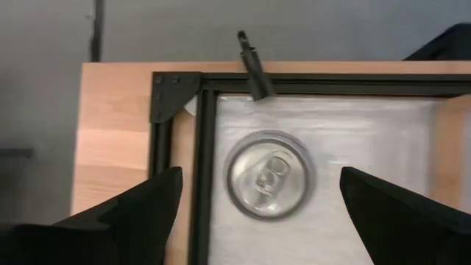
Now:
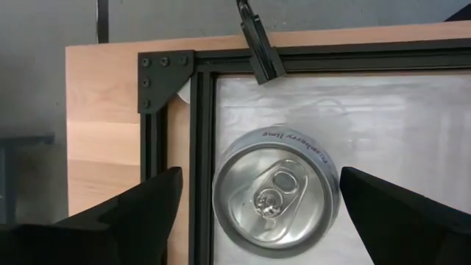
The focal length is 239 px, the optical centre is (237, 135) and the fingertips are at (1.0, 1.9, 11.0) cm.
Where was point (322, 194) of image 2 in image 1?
[304, 177]
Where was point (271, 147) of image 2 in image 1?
[267, 144]
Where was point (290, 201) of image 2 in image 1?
[282, 180]
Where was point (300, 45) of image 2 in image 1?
[288, 72]
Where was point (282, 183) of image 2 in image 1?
[277, 167]
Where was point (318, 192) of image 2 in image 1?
[302, 174]
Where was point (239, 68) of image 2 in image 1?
[237, 88]
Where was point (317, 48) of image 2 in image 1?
[301, 75]
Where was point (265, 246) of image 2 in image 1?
[264, 216]
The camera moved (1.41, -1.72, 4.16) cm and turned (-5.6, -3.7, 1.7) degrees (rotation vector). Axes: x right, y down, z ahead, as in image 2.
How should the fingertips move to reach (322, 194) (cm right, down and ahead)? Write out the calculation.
In image 1: (304, 177)
Lens distortion: small
Corrected for the turn = (304, 177) rotated by (5.6, 3.7, -1.7) degrees = (321, 152)
Shift in y = 152 - 194 = -42 px
Pixels from centre = 152 - 135 = 17 px
Depth = (focal length · move down - pixels from centre · move ahead) / shift = (239 · (-1.72) - 17 · 4.16) / (-42) = (-411.08 - 70.72) / (-42) = -481.8 / (-42) = 11.5 cm
Right of the camera = (x - centre x) · depth / focal length = (322 - 237) · 11.5 / 239 = 4.1 cm
Down from the camera = (y - centre y) · depth / focal length = (194 - 135) · 11.5 / 239 = 2.8 cm
From the fingertips = (right, down, depth) - fingertips = (4.1, 2.8, 11.5) - (1.0, 1.9, 11.0) = (3.1, 0.9, 0.5) cm
Between the fingers? maybe
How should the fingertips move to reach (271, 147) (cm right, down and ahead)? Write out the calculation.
In image 1: (267, 144)
Lens distortion: small
Corrected for the turn = (267, 144) rotated by (5.6, 3.7, -1.7) degrees = (283, 119)
Shift in y = 119 - 147 = -28 px
Pixels from centre = 119 - 135 = -16 px
Depth = (focal length · move down - pixels from centre · move ahead) / shift = (239 · (-1.72) - (-16) · 4.16) / (-28) = (-411.08 - (-66.56)) / (-28) = -344.52 / (-28) = 12.3 cm
Right of the camera = (x - centre x) · depth / focal length = (271 - 237) · 12.3 / 239 = 1.7 cm
Down from the camera = (y - centre y) · depth / focal length = (147 - 135) · 12.3 / 239 = 0.6 cm
From the fingertips = (right, down, depth) - fingertips = (1.7, 0.6, 12.3) - (1.0, 1.9, 11.0) = (0.7, -1.3, 1.3) cm
Between the fingers? no
